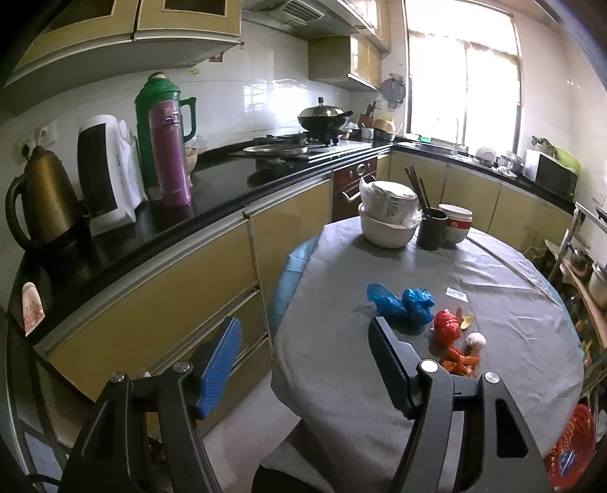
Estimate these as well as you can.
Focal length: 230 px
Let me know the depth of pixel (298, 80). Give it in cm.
Its depth is about 122 cm.
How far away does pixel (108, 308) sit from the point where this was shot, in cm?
The depth is 29 cm.
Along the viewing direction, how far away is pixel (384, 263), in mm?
It's roughly 547 mm from the lens.
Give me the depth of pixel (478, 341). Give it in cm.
Depth: 30 cm.
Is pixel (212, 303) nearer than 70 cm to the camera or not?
Yes
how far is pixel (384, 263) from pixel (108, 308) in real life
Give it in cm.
~60 cm
